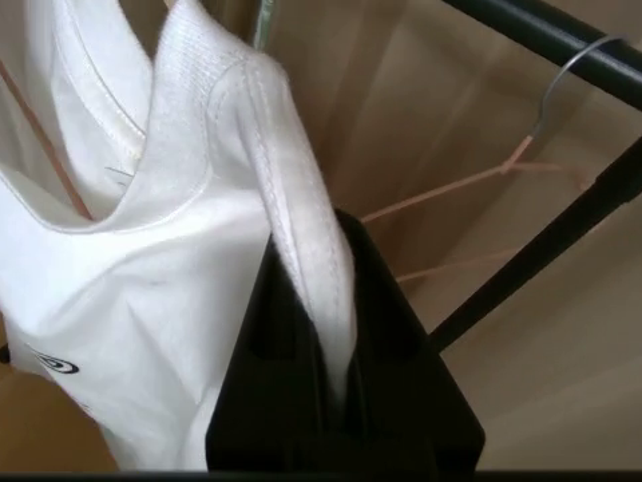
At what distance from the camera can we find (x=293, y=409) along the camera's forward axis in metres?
0.077

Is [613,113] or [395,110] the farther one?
[395,110]

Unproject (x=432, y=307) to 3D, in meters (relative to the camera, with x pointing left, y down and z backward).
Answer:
(-0.181, 0.108, -0.722)

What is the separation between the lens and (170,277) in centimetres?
16.7

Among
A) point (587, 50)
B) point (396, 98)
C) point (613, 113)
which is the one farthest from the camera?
point (396, 98)

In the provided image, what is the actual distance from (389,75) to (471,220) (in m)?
0.217

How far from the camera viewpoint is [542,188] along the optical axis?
506mm

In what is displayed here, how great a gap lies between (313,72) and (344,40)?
0.227 ft

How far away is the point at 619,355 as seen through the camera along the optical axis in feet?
1.927

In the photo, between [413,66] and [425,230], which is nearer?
[413,66]

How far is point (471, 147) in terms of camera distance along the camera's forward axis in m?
0.536

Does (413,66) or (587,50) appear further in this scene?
(413,66)

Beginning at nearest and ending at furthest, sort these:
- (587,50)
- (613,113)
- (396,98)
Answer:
(587,50) → (613,113) → (396,98)

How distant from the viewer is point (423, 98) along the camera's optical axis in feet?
1.743

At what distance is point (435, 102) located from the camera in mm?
527

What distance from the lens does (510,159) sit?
50.0 centimetres

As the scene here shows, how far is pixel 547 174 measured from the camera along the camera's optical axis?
0.495 m

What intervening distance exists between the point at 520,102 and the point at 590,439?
0.547m

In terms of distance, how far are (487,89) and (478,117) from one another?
0.033 metres

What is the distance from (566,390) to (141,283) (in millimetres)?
697

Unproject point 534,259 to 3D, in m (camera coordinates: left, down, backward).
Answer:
(-0.155, 0.013, -0.328)

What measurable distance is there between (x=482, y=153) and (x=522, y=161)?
46mm

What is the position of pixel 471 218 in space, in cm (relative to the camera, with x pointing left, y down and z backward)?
(-19.8, -3.0, -59.1)
